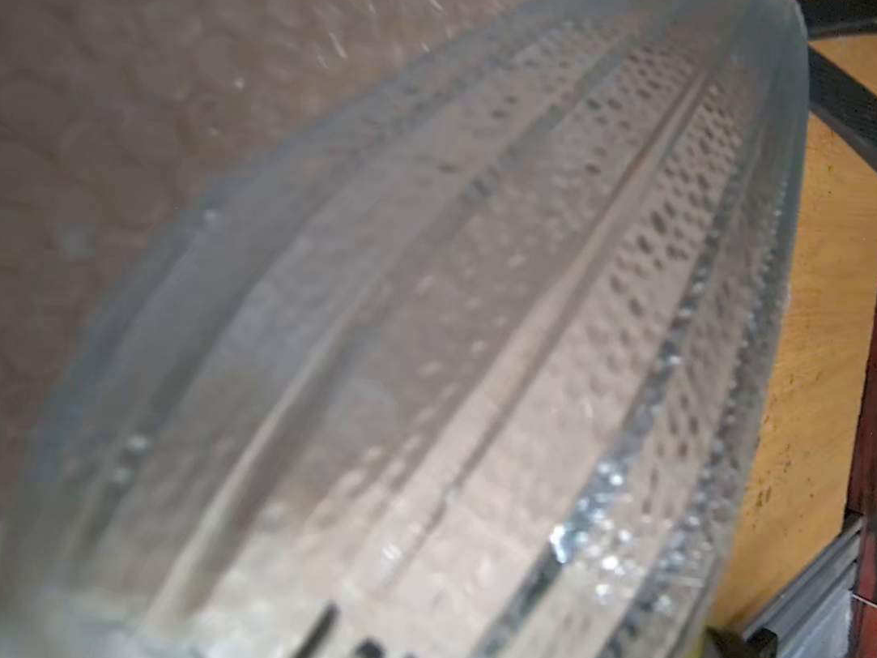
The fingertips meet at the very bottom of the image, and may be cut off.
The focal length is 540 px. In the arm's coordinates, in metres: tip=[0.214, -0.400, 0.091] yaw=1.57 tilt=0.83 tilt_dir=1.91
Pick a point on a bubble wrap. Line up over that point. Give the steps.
Bubble wrap: pixel (21, 40)
Spot straight below the gripper: (316, 502)
Offset right in the picture ~ -0.045 m
Offset up in the picture ~ 0.099 m
Picture right, in the arm's axes = (cos(yaw), sin(yaw)) = (cos(1.57), sin(1.57)) = (0.001, 1.000)
Picture up, in the arm's axes = (-sin(yaw), cos(yaw)) = (-1.000, 0.001)
Move = offset right * picture right + offset up * picture up = -0.045 * (0.001, 1.000) + 0.099 * (-1.000, 0.001) = (-0.099, -0.045) m
Goal = tip + move = (0.214, -0.400) + (-0.099, -0.045) = (0.115, -0.445) m
Distance to move = sqrt((-0.099)**2 + (-0.045)**2) = 0.109 m
Lined up already (within 0.02 m)? 0.109 >= 0.02, so no
